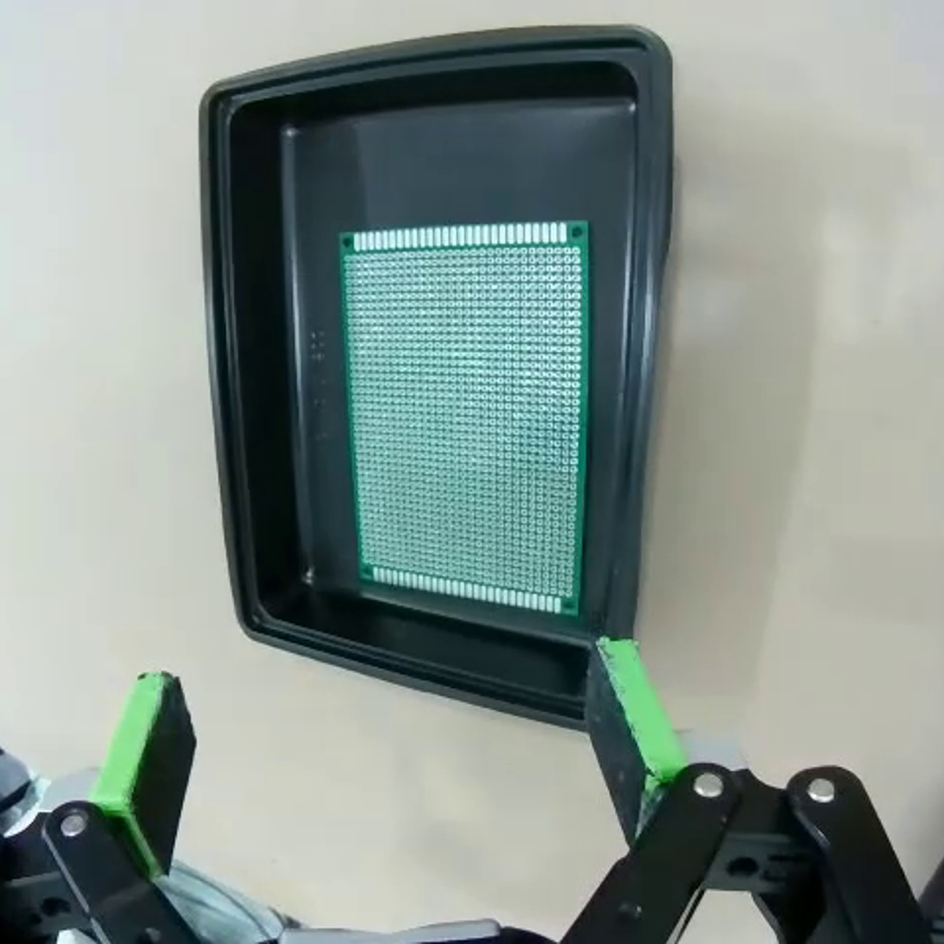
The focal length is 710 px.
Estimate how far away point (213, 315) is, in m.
0.210
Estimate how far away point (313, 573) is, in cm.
26.2
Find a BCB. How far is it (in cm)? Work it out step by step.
Pixel: (465, 408)
Opposite edges: (464, 227), (464, 598)
Size in the image = 598 - 227 = 371 px
Real size ≈ 12.0 cm
Distance from the camera = focal length × real size / size in the image = 710 × 12.0 / 371 = 23.0 cm
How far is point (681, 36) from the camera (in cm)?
15.7
